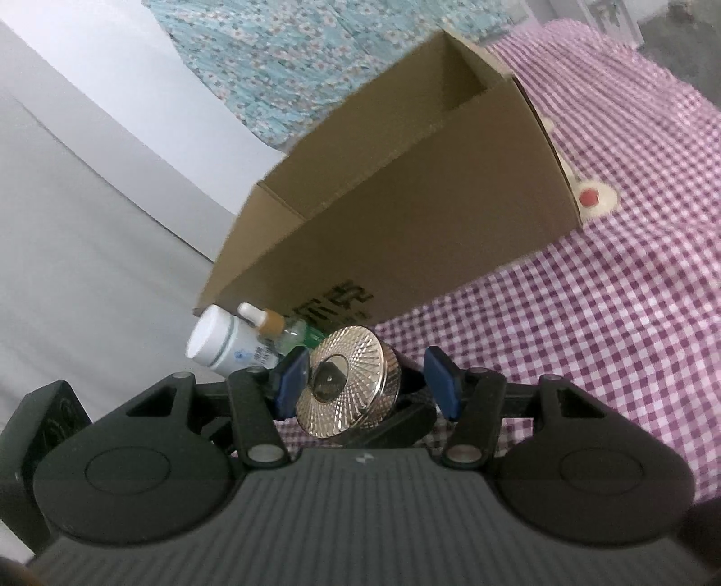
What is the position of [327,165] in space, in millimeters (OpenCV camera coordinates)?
(-49, -142, 422)

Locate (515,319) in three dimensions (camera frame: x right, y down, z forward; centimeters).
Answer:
(9.7, 2.9, 20.0)

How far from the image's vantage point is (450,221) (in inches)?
7.91

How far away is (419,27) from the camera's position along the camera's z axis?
1.191 metres

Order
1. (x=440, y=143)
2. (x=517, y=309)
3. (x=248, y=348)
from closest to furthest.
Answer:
(x=440, y=143)
(x=517, y=309)
(x=248, y=348)

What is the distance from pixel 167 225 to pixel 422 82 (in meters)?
1.291

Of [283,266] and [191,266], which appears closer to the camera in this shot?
[283,266]

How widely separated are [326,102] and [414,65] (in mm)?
1363

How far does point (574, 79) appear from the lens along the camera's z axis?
27.3 cm

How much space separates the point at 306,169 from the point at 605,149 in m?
0.354

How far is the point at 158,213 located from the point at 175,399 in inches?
56.28

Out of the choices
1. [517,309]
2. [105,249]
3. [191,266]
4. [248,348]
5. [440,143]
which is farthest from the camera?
[191,266]

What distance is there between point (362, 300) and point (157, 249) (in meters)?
1.297

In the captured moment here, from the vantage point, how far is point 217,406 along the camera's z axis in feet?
0.270

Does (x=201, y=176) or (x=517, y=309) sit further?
(x=201, y=176)

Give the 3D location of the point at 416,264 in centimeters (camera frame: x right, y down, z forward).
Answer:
(3.5, -0.7, 23.3)

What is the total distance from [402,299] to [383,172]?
115 mm

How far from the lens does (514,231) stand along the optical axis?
203 mm

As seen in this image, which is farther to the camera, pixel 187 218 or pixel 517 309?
pixel 187 218

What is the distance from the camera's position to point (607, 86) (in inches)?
9.26

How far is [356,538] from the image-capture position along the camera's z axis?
3.8 cm

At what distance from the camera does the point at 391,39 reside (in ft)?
4.105

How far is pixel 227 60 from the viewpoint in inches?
51.83
